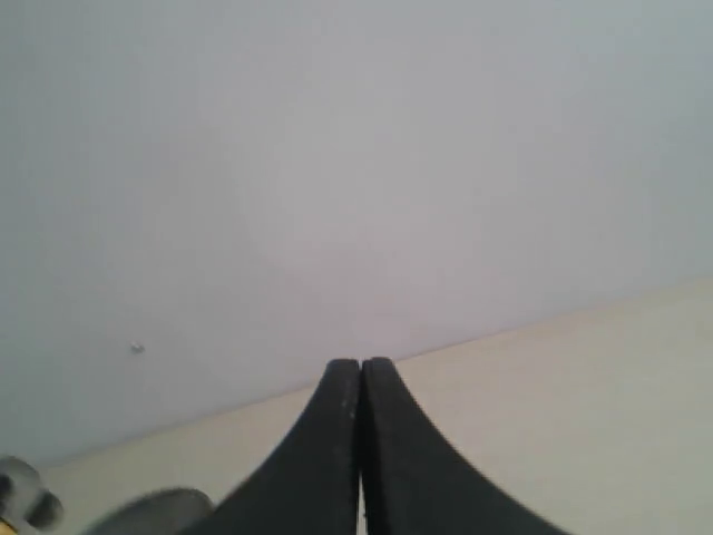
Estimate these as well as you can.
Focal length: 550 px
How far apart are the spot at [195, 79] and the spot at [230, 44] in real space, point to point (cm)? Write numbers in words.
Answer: Six centimetres.
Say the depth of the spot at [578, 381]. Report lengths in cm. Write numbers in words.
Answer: Fifty-three centimetres.
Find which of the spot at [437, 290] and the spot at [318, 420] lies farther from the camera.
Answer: The spot at [437, 290].
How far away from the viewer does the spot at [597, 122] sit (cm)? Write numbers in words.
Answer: Sixty-one centimetres.
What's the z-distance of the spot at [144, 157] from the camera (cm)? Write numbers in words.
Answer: Sixty-six centimetres.
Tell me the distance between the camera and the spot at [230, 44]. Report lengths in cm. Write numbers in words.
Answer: Sixty-one centimetres.
